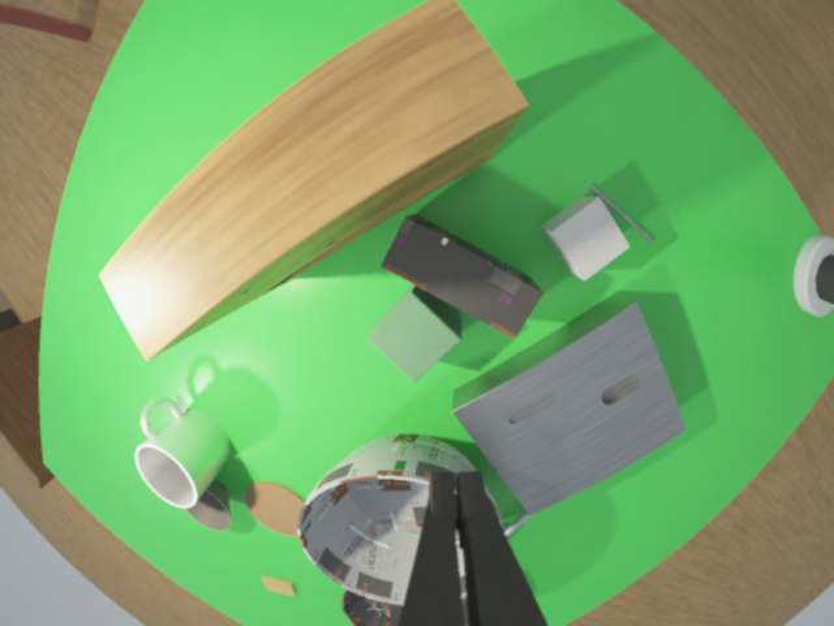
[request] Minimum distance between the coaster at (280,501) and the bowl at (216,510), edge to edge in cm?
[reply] Around 2.1 cm.
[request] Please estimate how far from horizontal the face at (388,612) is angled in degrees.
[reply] Around 1 deg.
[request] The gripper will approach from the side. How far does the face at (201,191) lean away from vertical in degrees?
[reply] Around 90 deg.
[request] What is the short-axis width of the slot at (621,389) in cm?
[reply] Around 1.8 cm.
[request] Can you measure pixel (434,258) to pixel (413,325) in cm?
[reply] Around 5.3 cm.
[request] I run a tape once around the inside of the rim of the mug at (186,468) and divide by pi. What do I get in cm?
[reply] Around 8.0 cm.
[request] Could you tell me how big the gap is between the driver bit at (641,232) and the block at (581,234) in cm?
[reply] Around 0.9 cm.
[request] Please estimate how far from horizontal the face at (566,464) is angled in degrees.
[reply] Around 0 deg.
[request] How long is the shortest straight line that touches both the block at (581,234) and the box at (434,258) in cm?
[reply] Around 3.1 cm.
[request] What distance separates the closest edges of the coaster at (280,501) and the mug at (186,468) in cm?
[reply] Around 4.5 cm.
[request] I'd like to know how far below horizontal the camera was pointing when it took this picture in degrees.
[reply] Around 72 deg.
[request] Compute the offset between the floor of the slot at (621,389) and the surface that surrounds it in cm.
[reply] Around 1.0 cm.
